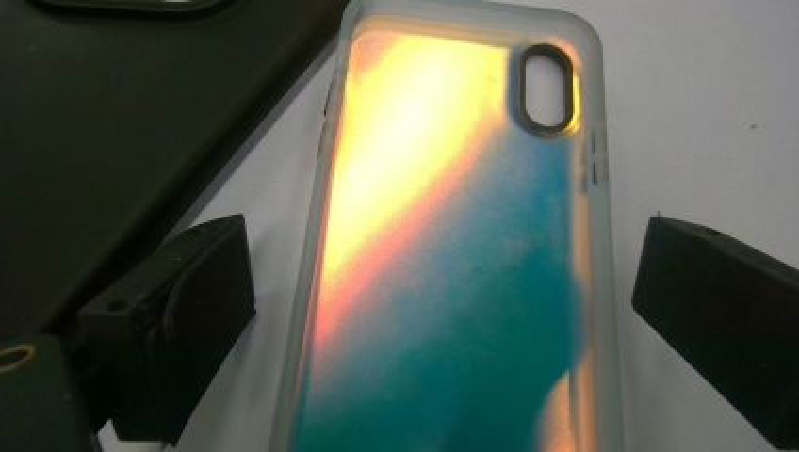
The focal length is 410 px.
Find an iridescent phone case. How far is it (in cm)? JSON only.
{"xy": [451, 255], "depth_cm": 10.5}
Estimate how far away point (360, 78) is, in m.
0.118
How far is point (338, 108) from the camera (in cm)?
11.5
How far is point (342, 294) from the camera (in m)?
0.100
